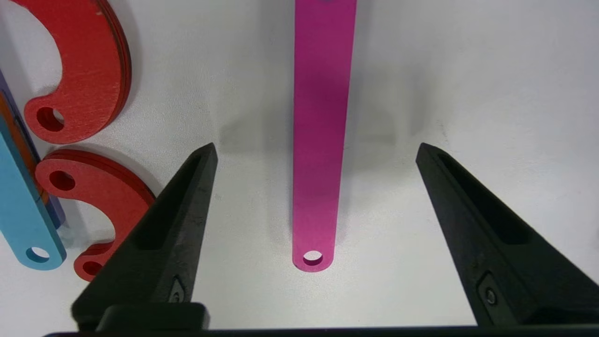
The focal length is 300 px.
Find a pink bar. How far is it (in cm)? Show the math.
Pixel: (318, 140)
Endpoints: (293, 135), (344, 136)
Size in the image = sqrt((344 - 293)**2 + (136 - 135)**2) = 51 px
Real size ~ 2.0 cm
Depth = focal length * real size / size in the image = 300 * 2.0 / 51 = 11.8 cm
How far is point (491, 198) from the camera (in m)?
0.09
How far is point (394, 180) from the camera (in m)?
0.14
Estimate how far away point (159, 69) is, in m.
0.12
